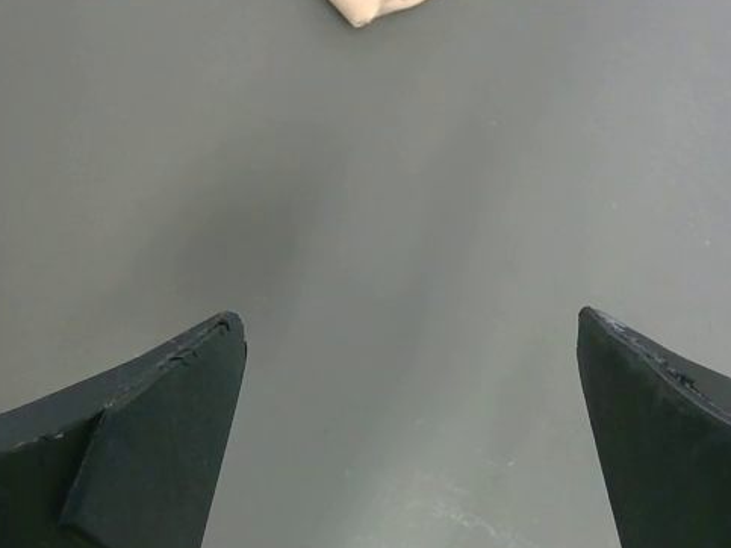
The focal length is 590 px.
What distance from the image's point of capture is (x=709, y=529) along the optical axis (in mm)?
81

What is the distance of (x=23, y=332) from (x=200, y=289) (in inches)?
2.84

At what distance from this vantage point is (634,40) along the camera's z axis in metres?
0.342

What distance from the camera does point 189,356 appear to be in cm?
11.7

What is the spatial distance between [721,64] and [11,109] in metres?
0.397

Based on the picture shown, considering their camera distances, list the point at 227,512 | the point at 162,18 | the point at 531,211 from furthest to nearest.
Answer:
the point at 531,211 > the point at 162,18 > the point at 227,512

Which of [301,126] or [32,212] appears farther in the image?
[301,126]

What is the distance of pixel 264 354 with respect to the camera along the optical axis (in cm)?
27.3

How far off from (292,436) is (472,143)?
0.567 feet

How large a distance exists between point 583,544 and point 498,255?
0.494ft

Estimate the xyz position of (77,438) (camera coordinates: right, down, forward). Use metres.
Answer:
(-0.037, 0.021, 0.080)

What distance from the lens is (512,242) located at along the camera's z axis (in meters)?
0.306

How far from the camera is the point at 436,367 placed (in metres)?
0.289

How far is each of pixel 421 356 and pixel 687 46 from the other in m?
0.261

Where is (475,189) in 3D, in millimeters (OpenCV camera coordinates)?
(58, -44, 306)

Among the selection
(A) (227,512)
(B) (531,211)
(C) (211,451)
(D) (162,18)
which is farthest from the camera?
(B) (531,211)

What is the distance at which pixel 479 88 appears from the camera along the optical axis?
1.033ft

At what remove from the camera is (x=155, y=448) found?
102mm

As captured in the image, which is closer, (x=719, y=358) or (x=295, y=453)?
(x=295, y=453)

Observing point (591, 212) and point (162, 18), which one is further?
point (591, 212)

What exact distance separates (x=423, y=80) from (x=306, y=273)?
0.394ft

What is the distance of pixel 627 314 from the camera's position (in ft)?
1.033

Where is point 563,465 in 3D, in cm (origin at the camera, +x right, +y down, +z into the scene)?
(10.0, 9.7, 29.6)
